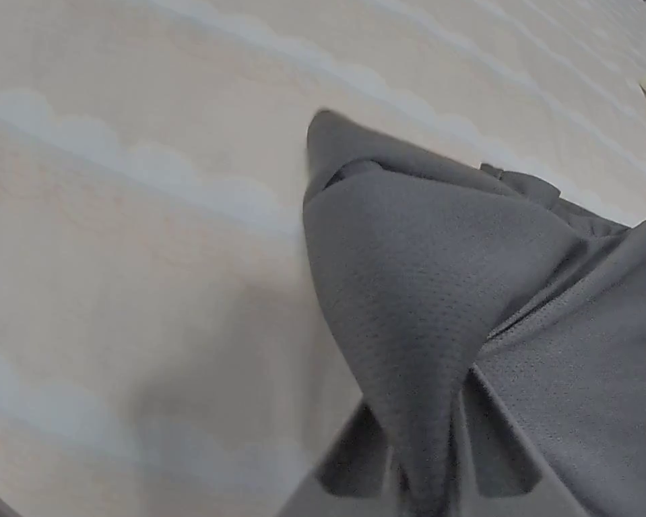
Range to pixel [184, 436]?
a) 13.6 inches
b) 2.0 inches
c) 3.8 inches
d) 7.2 inches
-> c
Say which is nearer to the lens: pixel [419, 8] or pixel [341, 148].
a) pixel [341, 148]
b) pixel [419, 8]
-> a
Find the depth of pixel [252, 289].
a) 7.3 inches
b) 2.7 inches
c) 4.5 inches
d) 1.7 inches
-> c
